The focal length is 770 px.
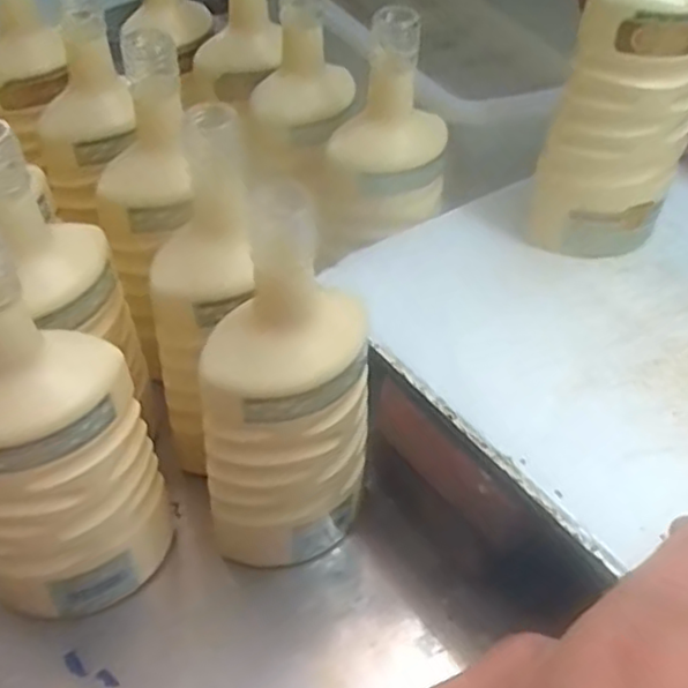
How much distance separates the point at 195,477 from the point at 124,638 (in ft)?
0.366

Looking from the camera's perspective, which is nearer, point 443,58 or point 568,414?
point 568,414

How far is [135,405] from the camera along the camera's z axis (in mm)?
414

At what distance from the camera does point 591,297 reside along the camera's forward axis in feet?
1.617

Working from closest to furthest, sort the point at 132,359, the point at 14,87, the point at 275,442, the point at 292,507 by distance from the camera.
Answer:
the point at 275,442
the point at 292,507
the point at 132,359
the point at 14,87

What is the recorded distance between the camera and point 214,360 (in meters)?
0.382

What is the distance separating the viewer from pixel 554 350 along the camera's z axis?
18.04 inches

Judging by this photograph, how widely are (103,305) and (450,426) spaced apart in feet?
0.686

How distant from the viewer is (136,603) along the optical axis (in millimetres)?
470

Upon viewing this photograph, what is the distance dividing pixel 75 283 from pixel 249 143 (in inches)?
8.87

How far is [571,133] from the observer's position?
46.9cm

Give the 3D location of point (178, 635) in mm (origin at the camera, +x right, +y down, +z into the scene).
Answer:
(-99, 175, 460)

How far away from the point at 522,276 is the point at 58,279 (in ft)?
0.932

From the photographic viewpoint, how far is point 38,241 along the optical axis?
1.296 ft

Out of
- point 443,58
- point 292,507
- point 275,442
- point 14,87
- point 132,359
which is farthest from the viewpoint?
point 443,58

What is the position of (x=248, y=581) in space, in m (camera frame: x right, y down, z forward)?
(-0.060, 0.150, 0.486)

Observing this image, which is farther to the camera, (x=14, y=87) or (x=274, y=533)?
(x=14, y=87)

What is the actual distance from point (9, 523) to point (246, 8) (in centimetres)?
40.3

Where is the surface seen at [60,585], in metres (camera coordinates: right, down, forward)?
(-0.159, 0.136, 0.431)

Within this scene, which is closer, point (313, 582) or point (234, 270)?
point (234, 270)

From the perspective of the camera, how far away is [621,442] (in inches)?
16.30

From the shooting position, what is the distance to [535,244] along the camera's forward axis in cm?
51.9

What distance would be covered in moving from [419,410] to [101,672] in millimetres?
236
